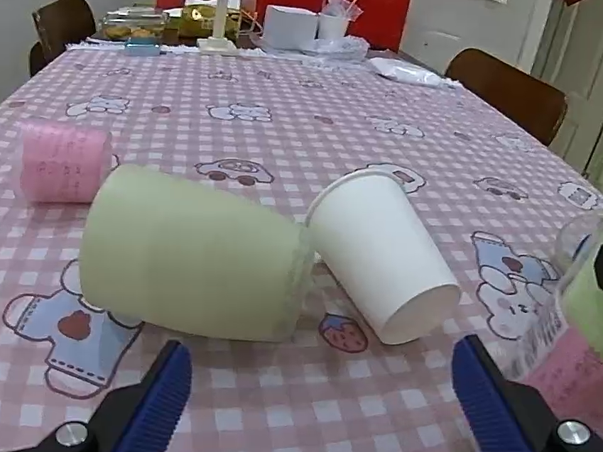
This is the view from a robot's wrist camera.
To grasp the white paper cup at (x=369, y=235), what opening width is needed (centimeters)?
5.9 cm or so.

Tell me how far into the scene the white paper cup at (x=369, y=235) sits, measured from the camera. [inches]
9.7 in.

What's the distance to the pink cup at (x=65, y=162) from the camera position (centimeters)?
26.8 cm or so.

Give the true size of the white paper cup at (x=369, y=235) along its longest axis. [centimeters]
10.5 cm, roughly.

